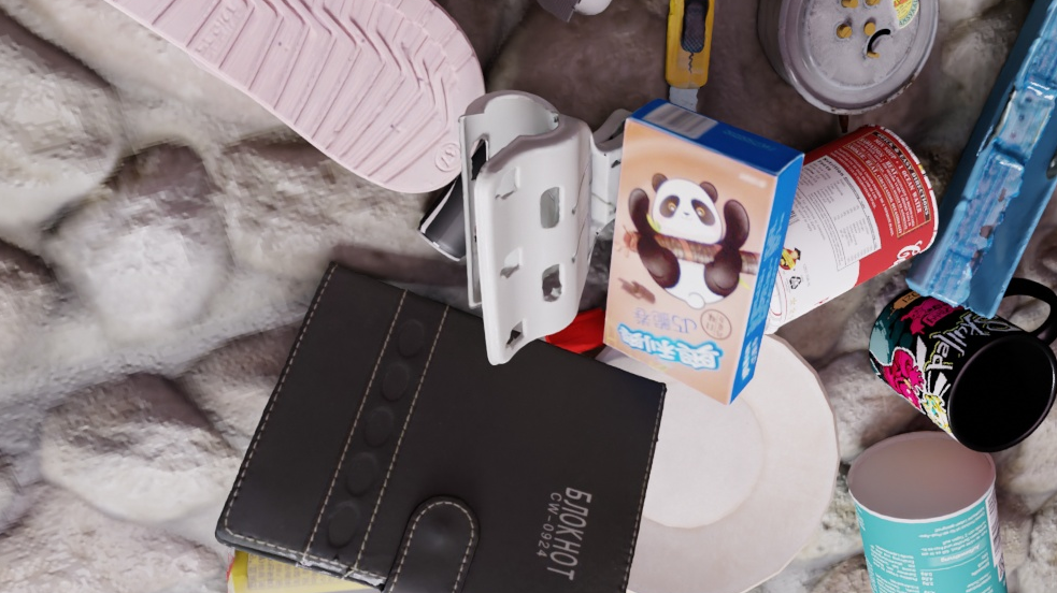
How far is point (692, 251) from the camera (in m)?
0.514
